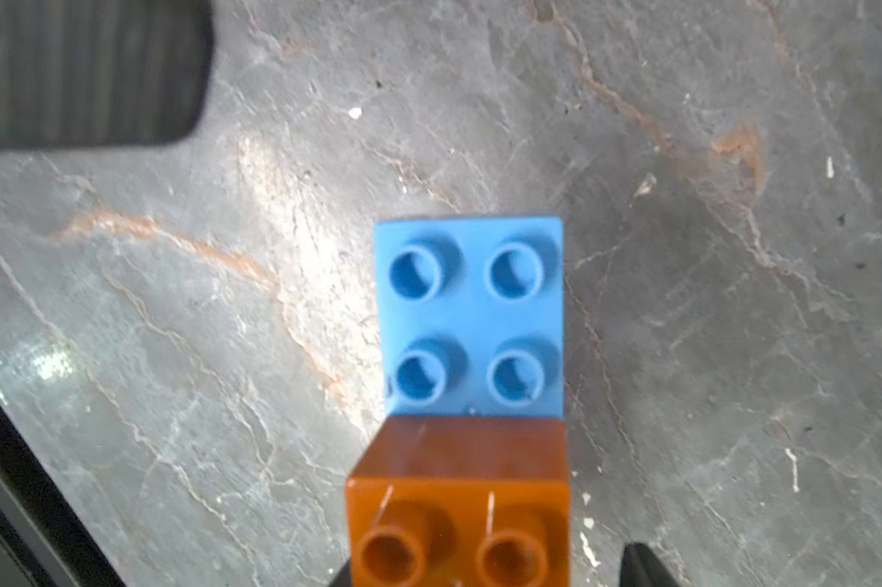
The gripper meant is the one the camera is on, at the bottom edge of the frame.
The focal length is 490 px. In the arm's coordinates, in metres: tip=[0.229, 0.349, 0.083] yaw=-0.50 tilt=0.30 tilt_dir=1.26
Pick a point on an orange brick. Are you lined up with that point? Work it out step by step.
Orange brick: at (458, 535)
Spot straight below the gripper: (503, 570)
Offset right in the picture: about -0.005 m
Offset up in the picture: about 0.024 m
Picture right, in the arm's axes = (cos(yaw), sin(yaw)) = (cos(-0.50), sin(-0.50)) = (0.878, -0.479)
Picture up, in the arm's axes = (-sin(yaw), cos(yaw)) = (0.479, 0.878)
Move = offset right * picture right + offset up * picture up = -0.005 * (0.878, -0.479) + 0.024 * (0.479, 0.878) = (0.007, 0.023) m
Goal = tip + move = (0.229, 0.349) + (0.007, 0.023) = (0.236, 0.372) m
Length of the move = sqrt(0.007^2 + 0.023^2) = 0.024 m
Lined up (within 0.02 m)? 0.024 >= 0.02, so no
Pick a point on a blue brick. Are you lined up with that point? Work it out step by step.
Blue brick: at (468, 318)
Spot straight below the gripper: (503, 570)
Offset right in the picture: about -0.006 m
Offset up in the picture: about 0.048 m
Picture right, in the arm's axes = (cos(yaw), sin(yaw)) = (cos(-0.50), sin(-0.50)) = (0.878, -0.479)
Picture up, in the arm's axes = (-sin(yaw), cos(yaw)) = (0.479, 0.878)
Move = offset right * picture right + offset up * picture up = -0.006 * (0.878, -0.479) + 0.048 * (0.479, 0.878) = (0.018, 0.045) m
Goal = tip + move = (0.229, 0.349) + (0.018, 0.045) = (0.247, 0.394) m
Length of the move = sqrt(0.018^2 + 0.045^2) = 0.048 m
Lined up (within 0.02 m)? 0.048 >= 0.02, so no
